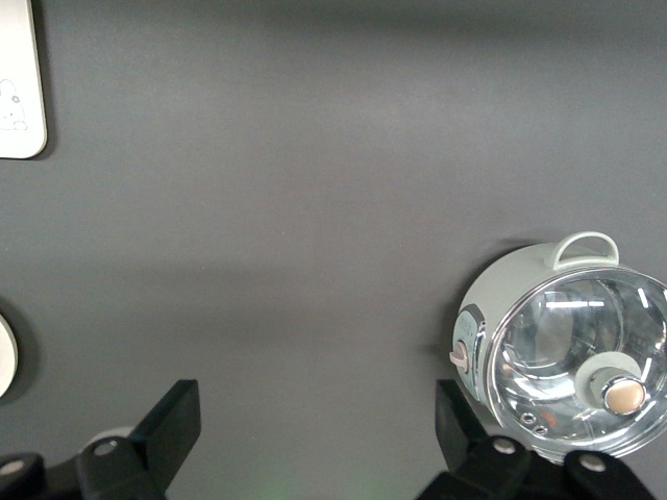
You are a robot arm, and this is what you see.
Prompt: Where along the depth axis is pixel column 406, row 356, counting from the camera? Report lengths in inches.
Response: 23.4

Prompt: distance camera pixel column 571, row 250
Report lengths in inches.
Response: 20.6

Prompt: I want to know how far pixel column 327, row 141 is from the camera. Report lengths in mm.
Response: 530

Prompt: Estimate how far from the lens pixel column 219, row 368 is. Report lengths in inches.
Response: 23.7

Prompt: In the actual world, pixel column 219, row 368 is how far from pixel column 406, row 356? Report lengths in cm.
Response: 28.0

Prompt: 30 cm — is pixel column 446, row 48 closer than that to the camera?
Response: No.

